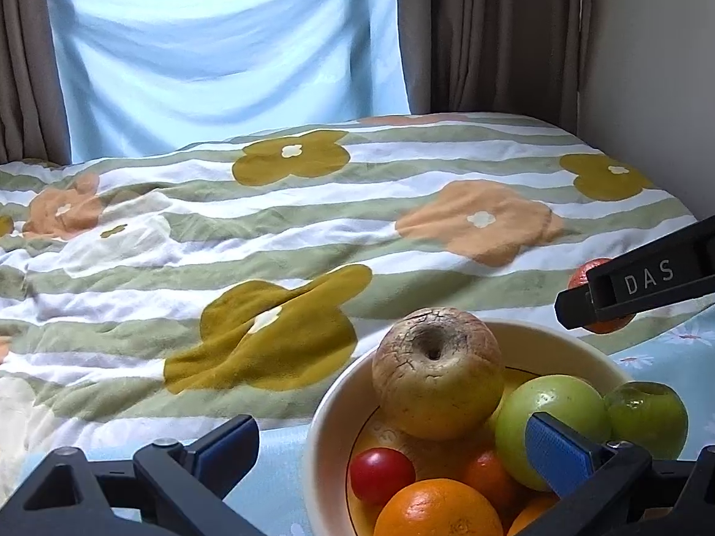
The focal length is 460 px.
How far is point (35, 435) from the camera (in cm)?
45.4
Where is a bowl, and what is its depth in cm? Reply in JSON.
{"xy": [533, 349], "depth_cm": 28.3}
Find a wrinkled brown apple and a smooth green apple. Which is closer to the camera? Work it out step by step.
Wrinkled brown apple: pixel (437, 366), depth ≈ 22.3 cm
Smooth green apple: pixel (649, 415), depth ≈ 18.8 cm
Depths: 18.8 < 22.3
Answer: smooth green apple
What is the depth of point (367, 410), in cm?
25.9
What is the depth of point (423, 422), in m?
0.222
